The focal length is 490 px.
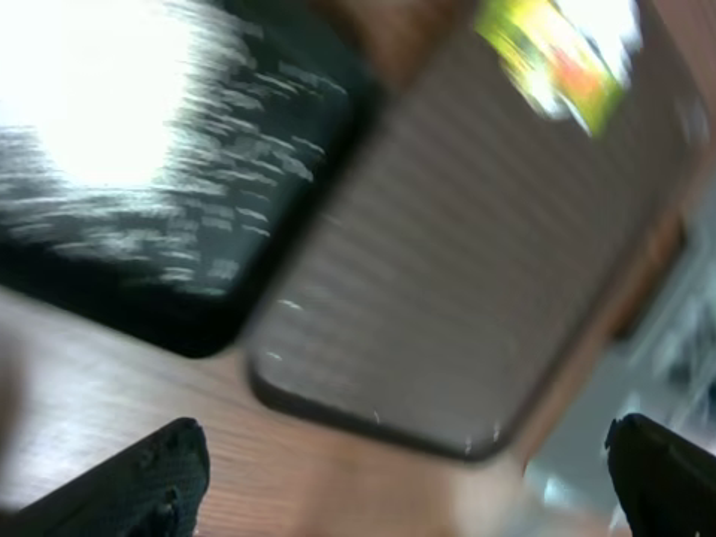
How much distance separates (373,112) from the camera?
31.0 centimetres

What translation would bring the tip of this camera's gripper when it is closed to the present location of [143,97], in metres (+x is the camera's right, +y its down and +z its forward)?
(-0.117, -0.121, 0.163)

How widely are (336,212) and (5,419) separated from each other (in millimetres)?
221

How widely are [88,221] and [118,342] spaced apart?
0.07 m

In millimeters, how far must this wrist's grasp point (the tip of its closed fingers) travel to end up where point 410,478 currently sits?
379

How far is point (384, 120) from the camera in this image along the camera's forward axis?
314mm

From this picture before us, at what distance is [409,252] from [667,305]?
11.93 inches

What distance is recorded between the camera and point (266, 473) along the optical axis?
370 millimetres

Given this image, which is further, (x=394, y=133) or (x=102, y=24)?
(x=394, y=133)

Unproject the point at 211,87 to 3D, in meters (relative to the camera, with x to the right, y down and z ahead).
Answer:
(-0.078, -0.097, 0.268)

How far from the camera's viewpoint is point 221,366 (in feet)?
1.07

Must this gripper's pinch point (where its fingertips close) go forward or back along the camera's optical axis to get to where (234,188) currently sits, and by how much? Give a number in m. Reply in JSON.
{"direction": "forward", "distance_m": 0.196}

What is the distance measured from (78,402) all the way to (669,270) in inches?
20.92

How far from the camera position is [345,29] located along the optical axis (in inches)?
11.30

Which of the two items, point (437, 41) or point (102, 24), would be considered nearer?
point (102, 24)

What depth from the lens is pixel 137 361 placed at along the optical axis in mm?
304

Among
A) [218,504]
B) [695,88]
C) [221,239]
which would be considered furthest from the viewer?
[695,88]

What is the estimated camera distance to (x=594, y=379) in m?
0.49

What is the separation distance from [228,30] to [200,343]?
0.18 metres

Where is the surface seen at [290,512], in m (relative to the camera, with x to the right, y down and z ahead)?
(-0.053, 0.195, 0.392)

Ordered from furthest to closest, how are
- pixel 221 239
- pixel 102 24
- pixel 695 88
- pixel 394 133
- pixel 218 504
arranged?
pixel 695 88
pixel 218 504
pixel 394 133
pixel 221 239
pixel 102 24

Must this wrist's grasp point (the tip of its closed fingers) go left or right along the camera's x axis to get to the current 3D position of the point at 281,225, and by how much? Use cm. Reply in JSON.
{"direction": "left", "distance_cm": 5.5}

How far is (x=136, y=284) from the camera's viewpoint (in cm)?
28.7

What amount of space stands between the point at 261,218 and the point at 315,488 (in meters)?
0.23

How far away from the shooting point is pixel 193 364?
319 millimetres

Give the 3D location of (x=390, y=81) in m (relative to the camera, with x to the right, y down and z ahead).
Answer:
(0.021, -0.119, 0.307)

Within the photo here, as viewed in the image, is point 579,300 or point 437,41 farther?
point 579,300
